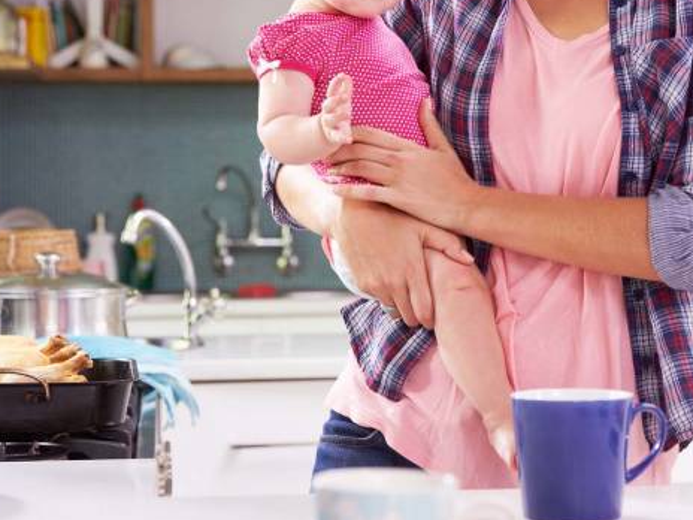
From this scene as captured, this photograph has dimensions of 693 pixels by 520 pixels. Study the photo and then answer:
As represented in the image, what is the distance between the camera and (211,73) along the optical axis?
4437mm

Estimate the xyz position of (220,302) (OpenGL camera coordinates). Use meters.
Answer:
(-0.33, -0.11, -4.09)

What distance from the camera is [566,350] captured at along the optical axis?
5.15 feet

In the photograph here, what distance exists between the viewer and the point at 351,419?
5.42ft

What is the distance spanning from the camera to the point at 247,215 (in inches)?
186

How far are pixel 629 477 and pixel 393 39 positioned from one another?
2.30 ft

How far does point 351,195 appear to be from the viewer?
1.66 meters

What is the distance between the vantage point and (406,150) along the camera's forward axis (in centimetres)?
161

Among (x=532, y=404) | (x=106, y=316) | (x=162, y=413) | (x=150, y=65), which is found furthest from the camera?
(x=150, y=65)

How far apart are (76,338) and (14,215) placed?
2.04 meters

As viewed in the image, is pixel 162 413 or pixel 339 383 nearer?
pixel 339 383

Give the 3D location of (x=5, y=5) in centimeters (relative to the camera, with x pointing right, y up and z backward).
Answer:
(-90, 67, -412)

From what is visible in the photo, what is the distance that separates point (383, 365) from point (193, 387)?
1645mm

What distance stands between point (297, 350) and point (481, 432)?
1811 mm

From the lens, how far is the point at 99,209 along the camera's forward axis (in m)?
4.71

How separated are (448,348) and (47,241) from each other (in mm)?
2054

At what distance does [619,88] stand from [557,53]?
9 centimetres

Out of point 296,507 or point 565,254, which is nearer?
point 296,507

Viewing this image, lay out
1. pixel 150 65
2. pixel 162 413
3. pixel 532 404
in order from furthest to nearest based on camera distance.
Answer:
1. pixel 150 65
2. pixel 162 413
3. pixel 532 404

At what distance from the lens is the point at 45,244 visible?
11.3 feet

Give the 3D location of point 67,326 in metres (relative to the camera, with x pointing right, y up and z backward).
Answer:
(-0.49, -0.12, -2.80)

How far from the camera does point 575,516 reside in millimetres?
1176

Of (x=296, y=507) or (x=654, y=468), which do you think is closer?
(x=296, y=507)
